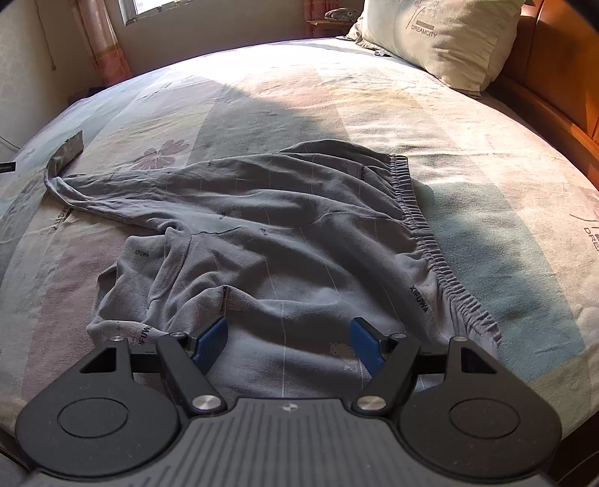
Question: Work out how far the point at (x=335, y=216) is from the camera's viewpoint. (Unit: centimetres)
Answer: 23.2 cm

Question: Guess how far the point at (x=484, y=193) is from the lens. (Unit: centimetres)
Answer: 27.3 cm

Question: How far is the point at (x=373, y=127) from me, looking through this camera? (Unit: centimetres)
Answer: 38.7 cm

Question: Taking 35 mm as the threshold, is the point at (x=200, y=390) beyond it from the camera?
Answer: yes

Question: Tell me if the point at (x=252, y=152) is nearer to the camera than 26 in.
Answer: yes

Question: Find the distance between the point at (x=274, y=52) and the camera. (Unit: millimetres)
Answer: 868 mm

